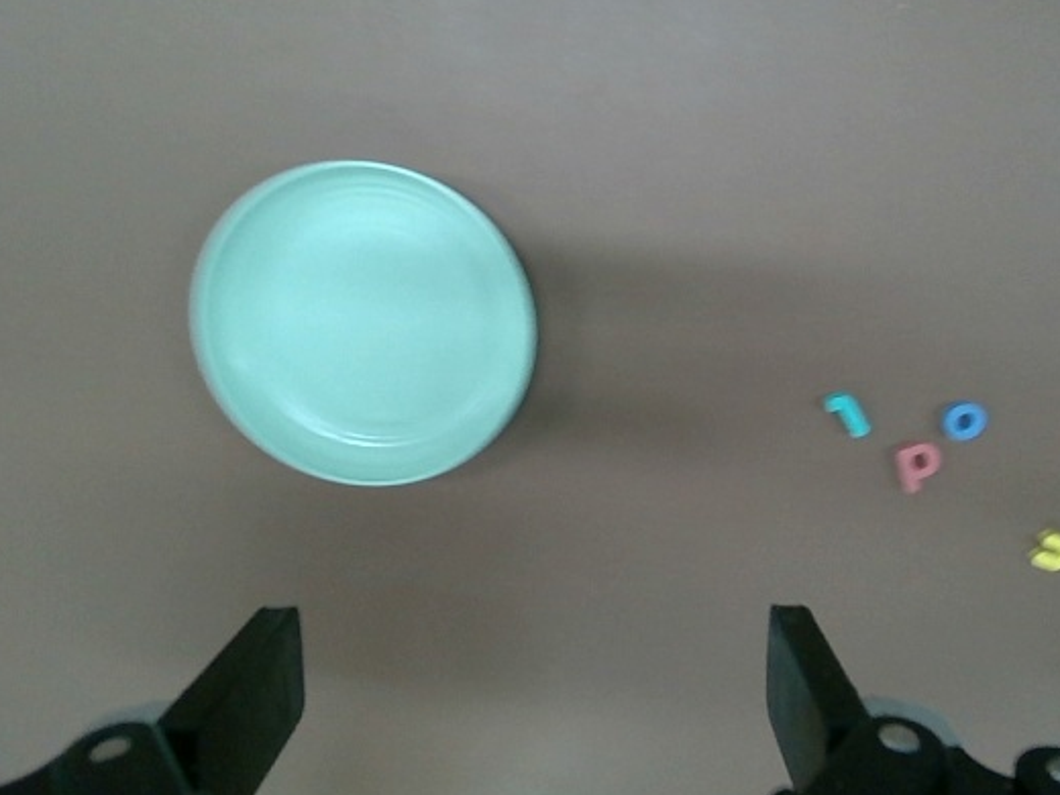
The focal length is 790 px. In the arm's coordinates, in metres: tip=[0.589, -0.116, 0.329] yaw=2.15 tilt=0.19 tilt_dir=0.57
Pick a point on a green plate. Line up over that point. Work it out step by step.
Green plate: pixel (363, 323)
Spot straight below the gripper: (569, 279)
Gap right in the picture ≈ -0.127 m
Gap up in the picture ≈ -0.024 m
Picture right, in the arm's axes = (cos(yaw), sin(yaw)) = (cos(2.15), sin(2.15)) = (-0.547, 0.837)
Picture up, in the arm's axes = (-sin(yaw), cos(yaw)) = (-0.837, -0.547)
Move = gap right * picture right + gap up * picture up = -0.127 * (-0.547, 0.837) + (-0.024) * (-0.837, -0.547) = (0.090, -0.093) m
Goal = tip + move = (0.589, -0.116) + (0.090, -0.093) = (0.679, -0.209) m
Length of the move = sqrt(0.090^2 + (-0.093)^2) = 0.129 m
Lined up before the move (within 0.02 m)? 0.129 >= 0.02, so no
